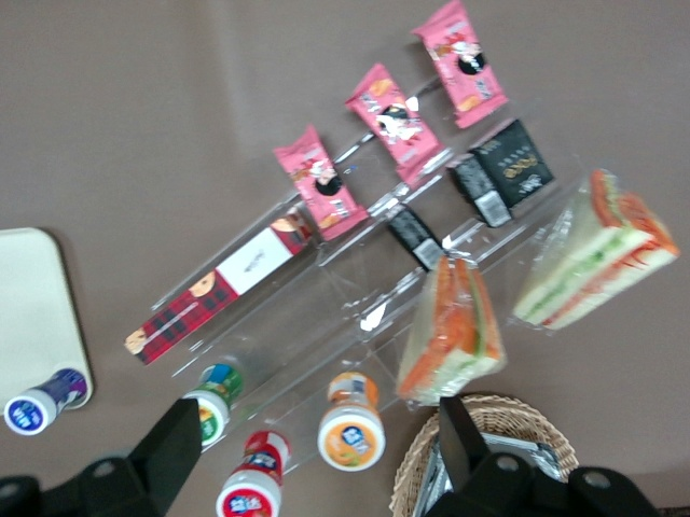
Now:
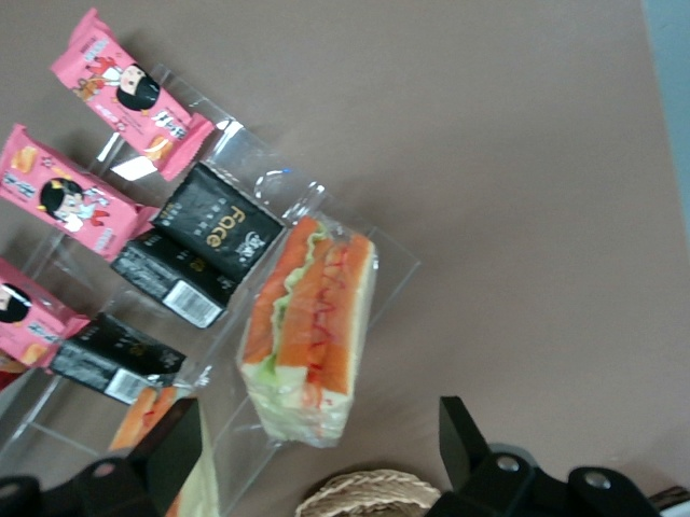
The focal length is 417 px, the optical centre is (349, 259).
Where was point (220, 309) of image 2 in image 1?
[508, 217]
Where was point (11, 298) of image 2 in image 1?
[332, 178]
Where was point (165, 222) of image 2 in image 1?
[484, 151]
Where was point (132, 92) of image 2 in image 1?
[469, 61]
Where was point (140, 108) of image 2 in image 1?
[469, 73]
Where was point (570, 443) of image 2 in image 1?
[666, 432]
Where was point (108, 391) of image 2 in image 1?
[415, 251]
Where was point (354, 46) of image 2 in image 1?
[606, 69]
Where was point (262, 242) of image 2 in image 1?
[540, 184]
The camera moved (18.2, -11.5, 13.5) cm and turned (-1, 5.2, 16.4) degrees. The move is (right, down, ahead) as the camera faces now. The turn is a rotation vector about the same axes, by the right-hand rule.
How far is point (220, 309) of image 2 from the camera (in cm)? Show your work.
Match in image 1: (508, 217)
Lens distortion: small
Without the rotation = (508, 217) rotated by (1, -5.2, -16.4) degrees = (448, 174)
Shift in x = 448 - 220 = 228 px
Pixels from centre = 448 - 349 = 99 px
Depth = (focal length * move right - pixels from centre * move ahead) / shift = (417 * 18.2 - 99 * 13.5) / 228 = (7589.4 - 1336.5) / 228 = 6252.9 / 228 = 27.4 cm
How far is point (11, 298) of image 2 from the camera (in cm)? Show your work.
Match in image 1: (332, 178)
Lens distortion: small
Without the rotation = (332, 178) rotated by (1, -5.2, -16.4) degrees = (271, 183)
Shift in x = 271 - 11 = 260 px
Pixels from centre = 271 - 349 = -78 px
Depth = (focal length * move right - pixels from centre * move ahead) / shift = (417 * 18.2 - (-78) * 13.5) / 260 = (7589.4 - (-1053)) / 260 = 8642.4 / 260 = 33.2 cm
